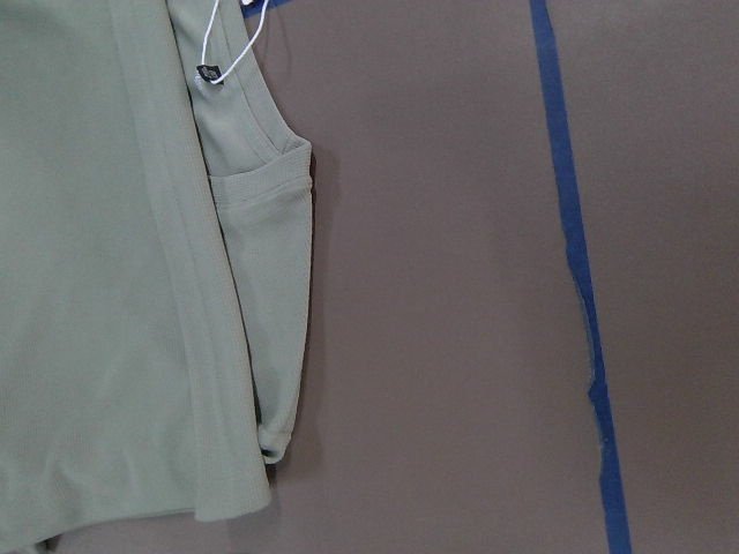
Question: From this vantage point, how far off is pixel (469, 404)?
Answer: approximately 28.2 cm

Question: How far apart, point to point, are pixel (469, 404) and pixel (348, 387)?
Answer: approximately 7.0 cm

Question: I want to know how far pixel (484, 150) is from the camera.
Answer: approximately 28.5 cm

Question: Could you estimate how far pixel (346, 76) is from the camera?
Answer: approximately 31.7 cm

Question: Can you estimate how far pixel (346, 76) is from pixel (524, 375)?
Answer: approximately 19.8 cm

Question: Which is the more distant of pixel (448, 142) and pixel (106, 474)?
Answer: pixel (106, 474)

